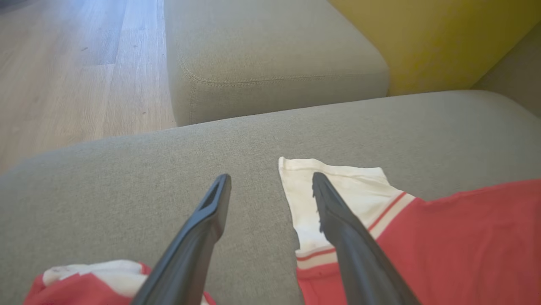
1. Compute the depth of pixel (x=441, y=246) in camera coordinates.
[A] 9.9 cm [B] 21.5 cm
B
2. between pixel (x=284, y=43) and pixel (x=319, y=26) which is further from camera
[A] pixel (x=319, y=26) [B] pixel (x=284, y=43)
A
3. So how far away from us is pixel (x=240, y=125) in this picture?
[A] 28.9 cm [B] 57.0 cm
A
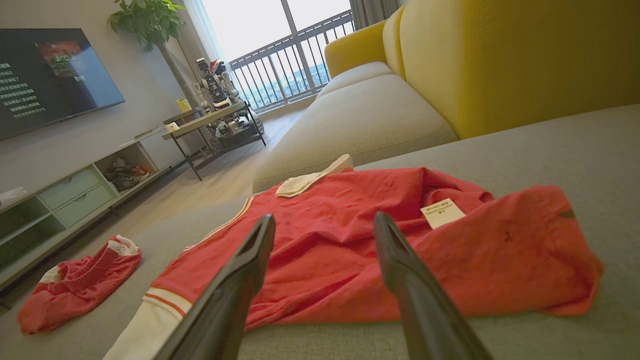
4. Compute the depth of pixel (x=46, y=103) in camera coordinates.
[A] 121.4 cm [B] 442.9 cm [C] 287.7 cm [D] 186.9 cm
D
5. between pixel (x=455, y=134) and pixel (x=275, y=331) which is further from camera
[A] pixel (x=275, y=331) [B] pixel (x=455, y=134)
B
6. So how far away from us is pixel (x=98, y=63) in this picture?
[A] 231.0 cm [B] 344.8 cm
A
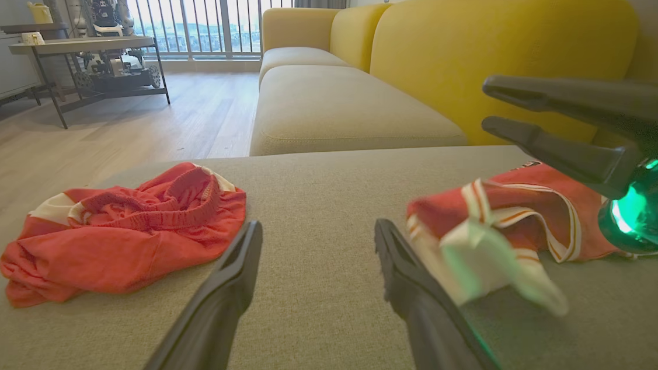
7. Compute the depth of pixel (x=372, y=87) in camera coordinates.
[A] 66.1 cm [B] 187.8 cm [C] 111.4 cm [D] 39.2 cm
C
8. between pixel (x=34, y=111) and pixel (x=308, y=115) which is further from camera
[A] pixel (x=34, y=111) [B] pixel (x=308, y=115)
A
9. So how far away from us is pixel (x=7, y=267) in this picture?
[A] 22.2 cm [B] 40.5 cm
A
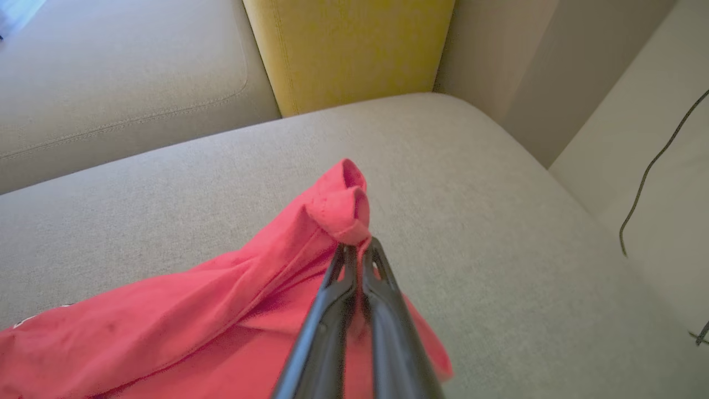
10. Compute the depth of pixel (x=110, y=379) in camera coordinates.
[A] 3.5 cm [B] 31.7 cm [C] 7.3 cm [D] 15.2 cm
D
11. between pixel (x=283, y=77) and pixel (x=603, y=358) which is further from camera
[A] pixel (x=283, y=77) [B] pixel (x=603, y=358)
A
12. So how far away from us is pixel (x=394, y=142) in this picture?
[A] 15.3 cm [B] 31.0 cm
B
